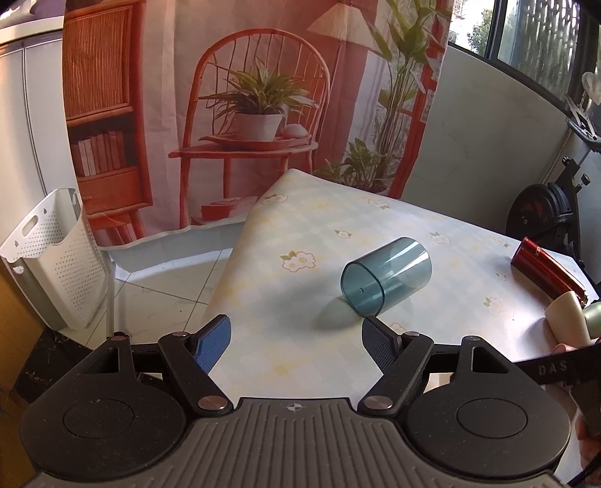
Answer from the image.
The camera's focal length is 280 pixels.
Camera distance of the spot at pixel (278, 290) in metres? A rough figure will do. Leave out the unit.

0.30

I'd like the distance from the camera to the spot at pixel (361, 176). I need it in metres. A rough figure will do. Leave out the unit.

0.99

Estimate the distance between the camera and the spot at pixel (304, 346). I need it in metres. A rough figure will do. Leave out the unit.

0.25

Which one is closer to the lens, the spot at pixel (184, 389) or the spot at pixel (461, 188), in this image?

spot at pixel (184, 389)

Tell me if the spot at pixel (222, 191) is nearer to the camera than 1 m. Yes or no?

yes

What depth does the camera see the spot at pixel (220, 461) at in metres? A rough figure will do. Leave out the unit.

0.04

